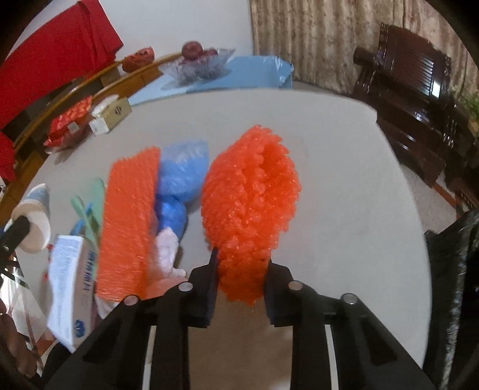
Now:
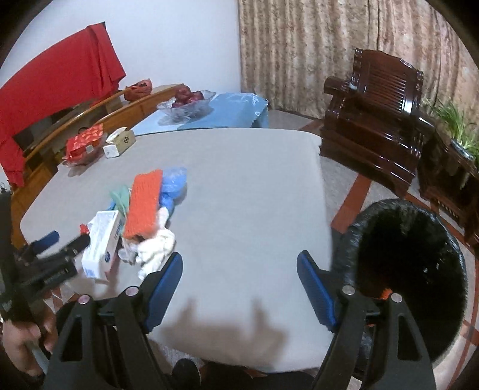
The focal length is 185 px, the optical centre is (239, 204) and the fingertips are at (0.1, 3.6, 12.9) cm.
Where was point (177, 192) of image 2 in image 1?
[193, 191]
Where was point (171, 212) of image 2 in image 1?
[183, 230]
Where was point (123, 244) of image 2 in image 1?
[98, 306]
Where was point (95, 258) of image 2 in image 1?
[61, 331]
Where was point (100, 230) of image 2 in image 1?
[59, 278]
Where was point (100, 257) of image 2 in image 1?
[67, 332]
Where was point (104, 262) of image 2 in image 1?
[75, 339]
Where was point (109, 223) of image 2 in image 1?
[70, 265]
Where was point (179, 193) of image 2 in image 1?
[197, 192]
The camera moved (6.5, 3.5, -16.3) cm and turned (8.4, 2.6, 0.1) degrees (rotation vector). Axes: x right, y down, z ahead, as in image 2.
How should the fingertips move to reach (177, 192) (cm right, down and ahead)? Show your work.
Match in image 1: (193, 191)
Lens distortion: small
Corrected for the turn = (193, 191) rotated by (-8.4, -2.6, -0.1) degrees = (184, 218)
Disparity in y = 218 - 192 = 26 px
Pixels from centre = 218 - 204 = 14 px
Depth = (focal length · move down - pixels from centre · move ahead) / disparity = (185 · 3.5 - 14 · (-16.3)) / 26 = (647.5 - (-228.2)) / 26 = 875.7 / 26 = 33.7 cm
Right of the camera ≈ -11.8 cm
Down from the camera ≈ -2.2 cm
Offset = (right, down, depth) - fingertips = (-11.8, -2.2, 33.7) - (0.1, 3.6, 12.9) = (-11.9, -5.8, 20.8) cm
If I closed now, would that point be between the fingertips? no
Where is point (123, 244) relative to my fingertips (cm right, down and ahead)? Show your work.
Match in image 1: (98, 306)
Lens distortion: too large to triangulate
Depth ≈ 25.9 cm
Right of the camera ≈ -19.6 cm
Down from the camera ≈ 6.8 cm
Offset = (right, down, depth) - fingertips = (-19.6, 6.8, 25.9) - (0.1, 3.6, 12.9) = (-19.7, 3.2, 13.0) cm
If I closed now, would that point be between the fingertips? no
